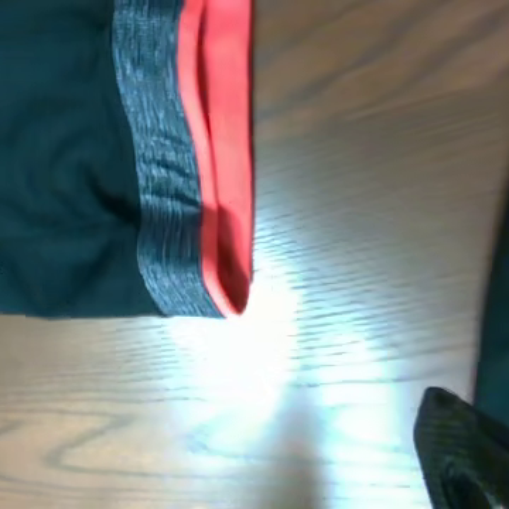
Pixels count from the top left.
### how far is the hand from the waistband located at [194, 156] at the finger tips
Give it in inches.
6.9 inches

